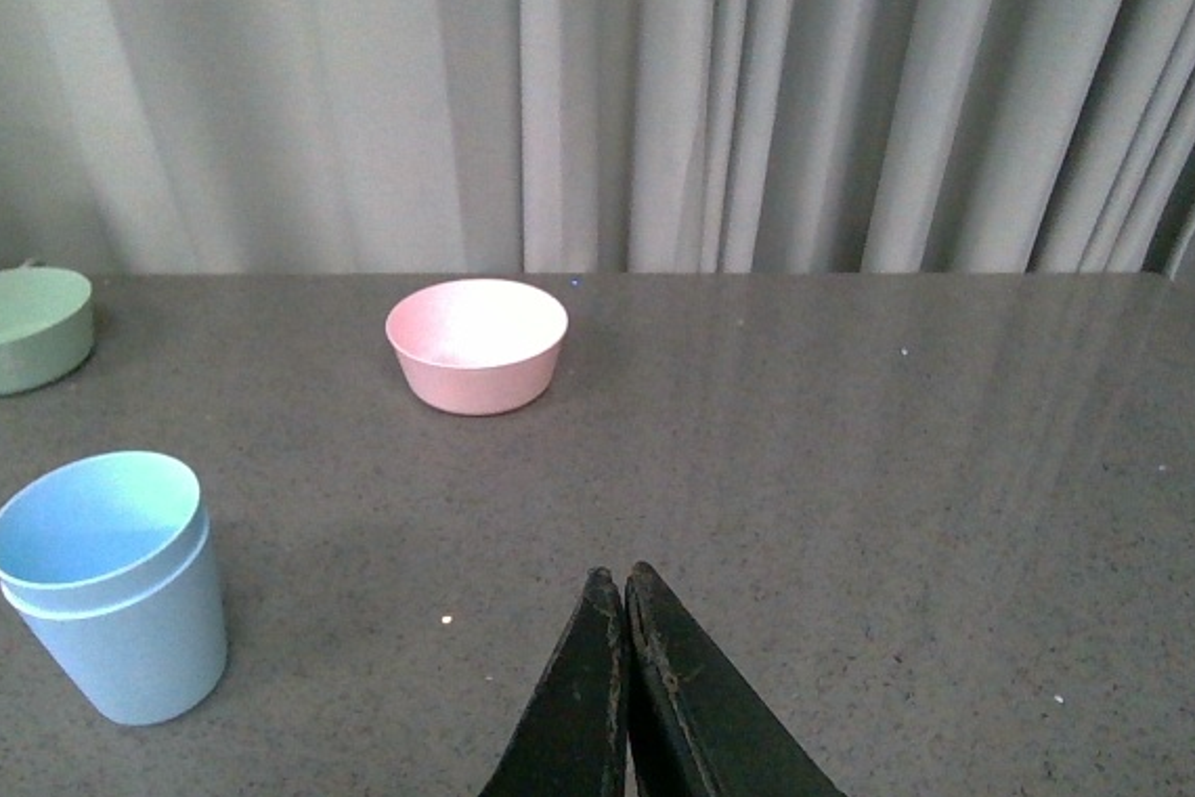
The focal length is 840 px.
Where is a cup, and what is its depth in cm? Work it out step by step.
Pixel: (97, 552)
Edge pixels: (65, 467), (187, 710)
Apparent size = √((187 - 65)² + (710 - 467)²) = 272 px
Real size ≈ 11.5 cm
Distance = focal length × real size / apparent size = 840 × 11.5 / 272 = 35.5 cm
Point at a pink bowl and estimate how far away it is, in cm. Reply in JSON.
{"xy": [474, 342], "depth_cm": 61.2}
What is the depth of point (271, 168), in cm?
69.7
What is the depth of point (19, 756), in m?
0.340
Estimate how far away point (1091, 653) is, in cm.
38.4
